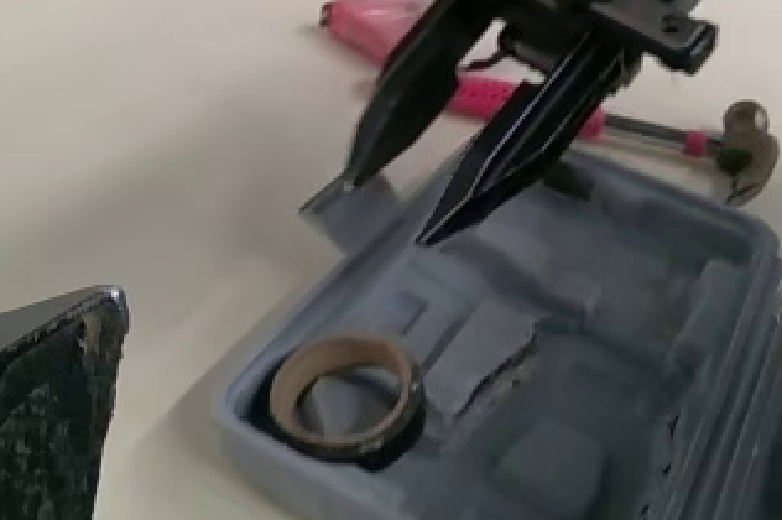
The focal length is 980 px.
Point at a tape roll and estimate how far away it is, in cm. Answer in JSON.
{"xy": [340, 352], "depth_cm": 27.2}
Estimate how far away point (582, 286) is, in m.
0.320
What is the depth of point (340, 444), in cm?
24.4
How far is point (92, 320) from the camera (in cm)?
9.4
